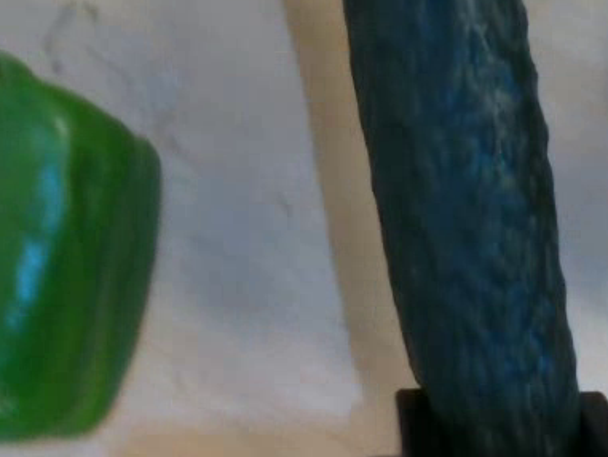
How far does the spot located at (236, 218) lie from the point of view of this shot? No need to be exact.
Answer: 28 cm
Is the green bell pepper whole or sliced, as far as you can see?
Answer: Whole
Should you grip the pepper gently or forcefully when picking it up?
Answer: Gently
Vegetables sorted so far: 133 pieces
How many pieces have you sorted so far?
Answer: I have sorted 133 pieces so far.
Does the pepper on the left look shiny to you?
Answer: Yes, it looks glossy.
